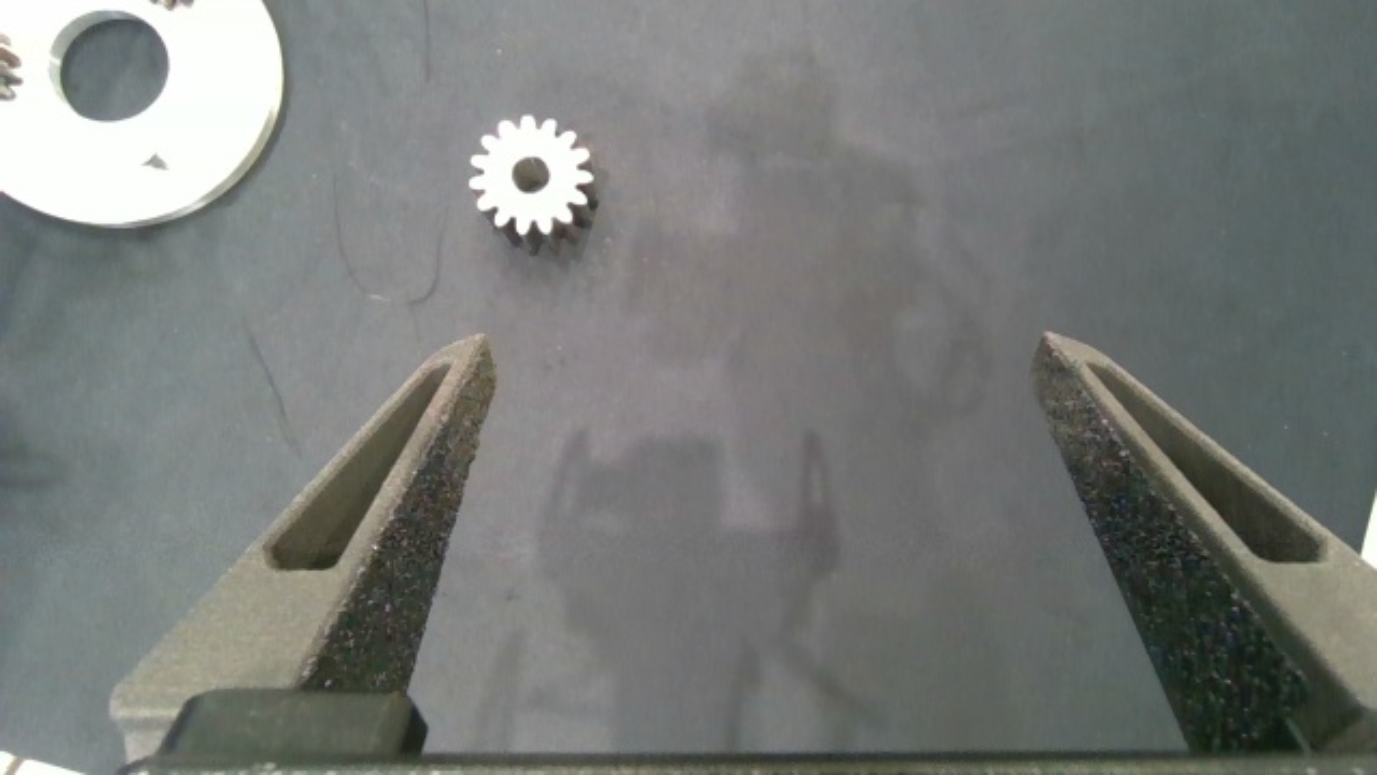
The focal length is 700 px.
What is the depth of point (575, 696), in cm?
30.3
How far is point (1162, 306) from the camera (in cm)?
32.9
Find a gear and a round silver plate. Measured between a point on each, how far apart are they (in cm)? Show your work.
Gear: at (532, 181), depth ~ 30.4 cm
Round silver plate: at (136, 171), depth ~ 29.7 cm
Difference across the image ~ 16.9 cm
Depth difference = 30.4 - 29.7 = 0.7 cm
Total distance = sqrt(difference across the image**2 + depth difference**2) = sqrt(16.9**2 + 0.7**2) = 16.9 cm
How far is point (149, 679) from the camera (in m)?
0.065
